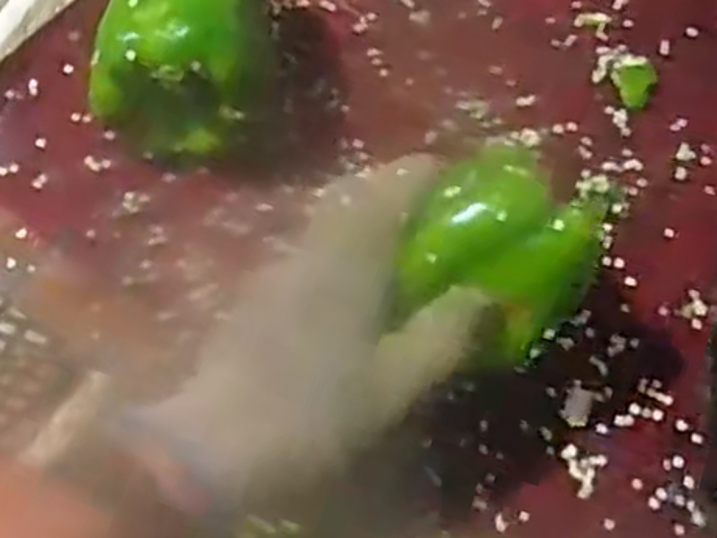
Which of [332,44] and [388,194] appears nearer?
[388,194]

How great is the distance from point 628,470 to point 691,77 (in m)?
0.227

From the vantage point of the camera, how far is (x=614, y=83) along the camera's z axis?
1.860 feet

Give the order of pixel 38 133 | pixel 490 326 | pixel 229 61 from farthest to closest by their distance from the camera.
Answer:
pixel 38 133 → pixel 229 61 → pixel 490 326

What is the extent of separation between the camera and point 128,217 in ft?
1.631

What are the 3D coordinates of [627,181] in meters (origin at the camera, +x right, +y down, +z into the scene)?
(0.138, -0.046, 0.541)

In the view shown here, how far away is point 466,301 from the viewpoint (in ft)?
1.333

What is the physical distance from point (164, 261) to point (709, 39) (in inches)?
13.07

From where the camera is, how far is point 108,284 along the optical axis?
484 mm

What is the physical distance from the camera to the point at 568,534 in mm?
464

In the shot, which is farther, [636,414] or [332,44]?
[332,44]

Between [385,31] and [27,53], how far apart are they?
0.641 ft

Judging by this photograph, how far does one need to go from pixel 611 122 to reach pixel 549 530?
220mm

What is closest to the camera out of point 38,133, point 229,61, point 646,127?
point 229,61

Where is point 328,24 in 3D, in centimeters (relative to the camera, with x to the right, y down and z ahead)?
(-1.7, -13.5, 55.9)

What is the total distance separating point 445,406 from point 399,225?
0.105m

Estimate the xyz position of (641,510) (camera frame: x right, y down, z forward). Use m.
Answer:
(0.124, 0.106, 0.470)

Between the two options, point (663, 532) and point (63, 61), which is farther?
point (63, 61)

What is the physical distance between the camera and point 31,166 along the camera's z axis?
1.635ft

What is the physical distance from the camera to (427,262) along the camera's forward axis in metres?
0.409

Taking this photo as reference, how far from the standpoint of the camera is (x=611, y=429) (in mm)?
487

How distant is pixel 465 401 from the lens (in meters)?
0.482

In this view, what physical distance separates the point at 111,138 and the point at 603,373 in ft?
0.883
